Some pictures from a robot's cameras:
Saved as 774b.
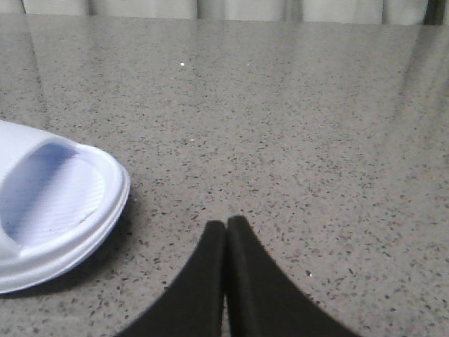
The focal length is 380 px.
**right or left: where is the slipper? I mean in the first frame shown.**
Left

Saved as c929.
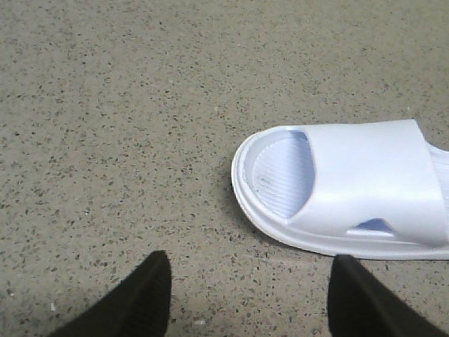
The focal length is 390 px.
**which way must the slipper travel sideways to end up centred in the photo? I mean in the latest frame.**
Left

